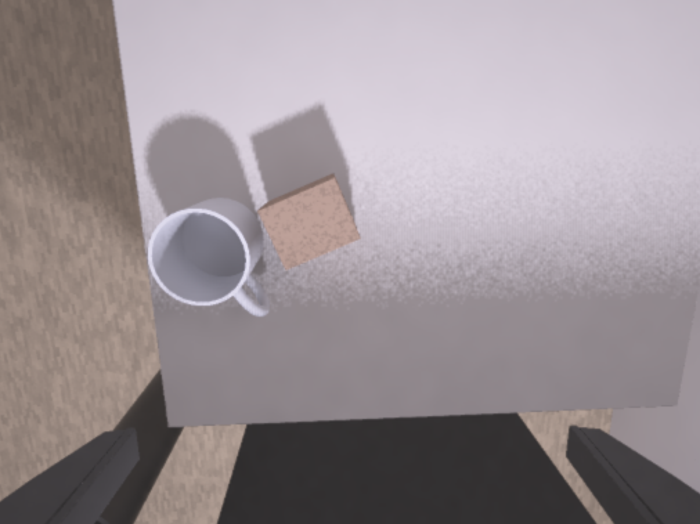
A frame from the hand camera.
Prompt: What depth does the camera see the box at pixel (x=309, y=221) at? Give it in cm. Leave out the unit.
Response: 36.7

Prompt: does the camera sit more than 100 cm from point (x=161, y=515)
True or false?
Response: true

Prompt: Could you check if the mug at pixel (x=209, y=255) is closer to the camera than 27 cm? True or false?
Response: false

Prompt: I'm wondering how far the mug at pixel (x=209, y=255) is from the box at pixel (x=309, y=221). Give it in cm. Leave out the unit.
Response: 12.6

